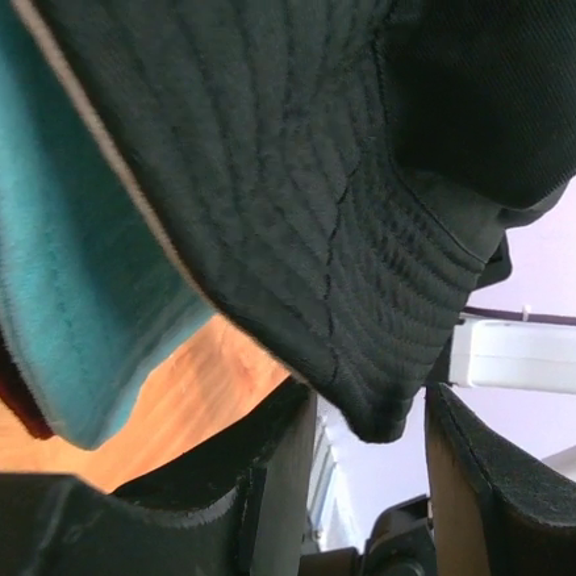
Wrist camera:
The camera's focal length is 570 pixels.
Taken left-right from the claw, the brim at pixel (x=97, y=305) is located 4.0cm to the left.
